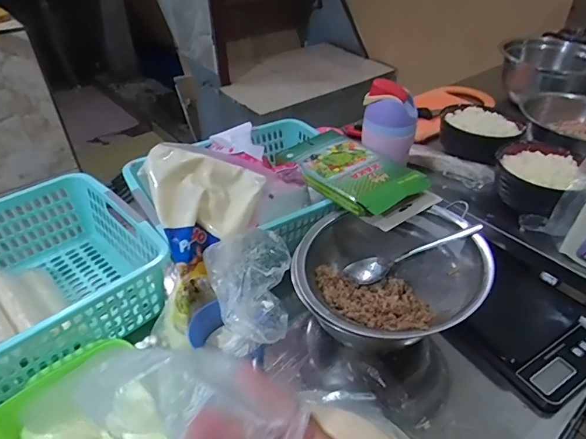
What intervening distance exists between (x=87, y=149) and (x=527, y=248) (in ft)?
6.981

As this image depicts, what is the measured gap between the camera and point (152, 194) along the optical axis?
427 millimetres

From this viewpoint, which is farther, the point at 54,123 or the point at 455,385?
the point at 54,123

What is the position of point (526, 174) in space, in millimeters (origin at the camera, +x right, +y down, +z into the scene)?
(324, -62, 572)

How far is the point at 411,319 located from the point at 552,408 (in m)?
0.172

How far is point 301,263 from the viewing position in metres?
0.490

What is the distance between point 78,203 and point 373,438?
0.496 metres

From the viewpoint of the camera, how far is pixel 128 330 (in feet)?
1.678

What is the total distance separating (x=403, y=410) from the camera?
0.439m

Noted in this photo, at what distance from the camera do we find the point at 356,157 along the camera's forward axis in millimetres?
598

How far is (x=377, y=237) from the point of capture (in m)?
0.540

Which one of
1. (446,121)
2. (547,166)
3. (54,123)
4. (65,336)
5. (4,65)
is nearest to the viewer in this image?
(65,336)

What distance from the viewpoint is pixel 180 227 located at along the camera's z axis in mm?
425

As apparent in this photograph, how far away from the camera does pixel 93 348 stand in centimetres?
46.5

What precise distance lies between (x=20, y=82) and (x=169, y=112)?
104.8 cm

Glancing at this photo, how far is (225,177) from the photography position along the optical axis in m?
0.462

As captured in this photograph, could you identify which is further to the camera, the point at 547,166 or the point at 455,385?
the point at 547,166

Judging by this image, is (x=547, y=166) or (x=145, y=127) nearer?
(x=547, y=166)

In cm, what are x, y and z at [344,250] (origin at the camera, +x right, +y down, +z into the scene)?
(6.8, 4.0, 55.1)

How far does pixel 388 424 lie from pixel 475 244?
221 mm

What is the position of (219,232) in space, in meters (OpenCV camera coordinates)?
(-0.077, 0.014, 0.453)

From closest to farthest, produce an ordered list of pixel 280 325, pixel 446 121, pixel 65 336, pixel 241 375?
pixel 241 375, pixel 280 325, pixel 65 336, pixel 446 121

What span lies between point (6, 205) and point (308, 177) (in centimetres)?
39.3
